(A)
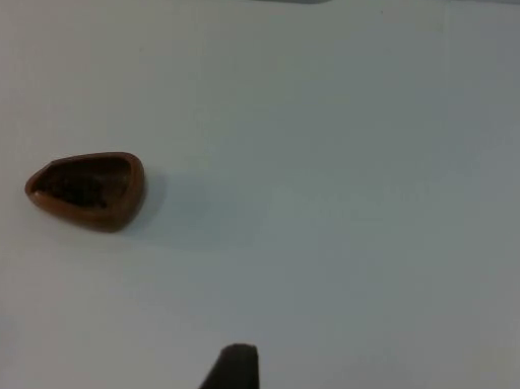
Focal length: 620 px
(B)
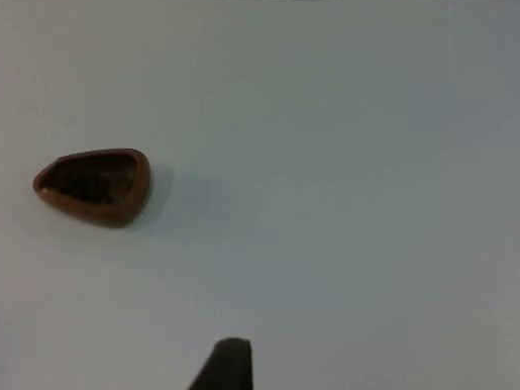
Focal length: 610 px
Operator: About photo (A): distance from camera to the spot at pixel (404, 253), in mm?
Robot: Looks like 475 mm.
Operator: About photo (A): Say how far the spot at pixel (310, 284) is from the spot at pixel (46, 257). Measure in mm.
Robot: I get 205 mm.
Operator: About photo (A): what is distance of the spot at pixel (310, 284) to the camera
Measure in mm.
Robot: It's about 459 mm away.
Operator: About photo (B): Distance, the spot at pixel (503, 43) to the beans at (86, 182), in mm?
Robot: It's about 450 mm.
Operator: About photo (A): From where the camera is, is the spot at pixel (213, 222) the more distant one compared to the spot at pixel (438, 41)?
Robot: no
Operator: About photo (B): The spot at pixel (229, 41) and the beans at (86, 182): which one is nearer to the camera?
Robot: It's the beans at (86, 182).
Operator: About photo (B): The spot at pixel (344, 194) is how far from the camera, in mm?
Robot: 518 mm.
